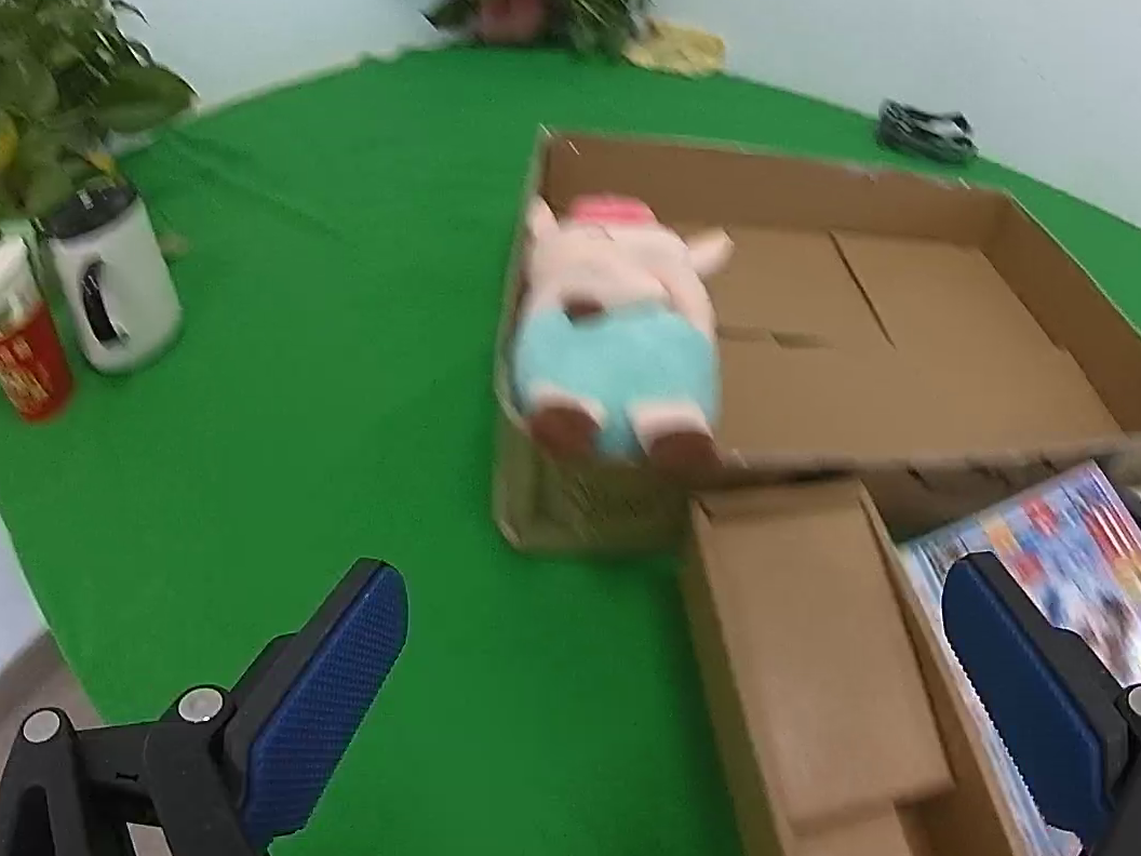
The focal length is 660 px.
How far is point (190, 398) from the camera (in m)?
0.350
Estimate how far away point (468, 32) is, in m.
1.103
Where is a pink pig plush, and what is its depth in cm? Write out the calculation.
Pixel: (614, 337)
Edge pixels: (518, 328), (713, 339)
Size in the image = sqrt((713 - 518)^2 + (339 - 328)^2) = 195 px
True size: about 9.4 cm
Distance = focal length * true size / size in the image = 660 * 9.4 / 195 = 31.8 cm
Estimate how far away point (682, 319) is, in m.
0.320
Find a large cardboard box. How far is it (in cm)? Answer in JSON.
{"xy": [908, 333], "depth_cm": 49.4}
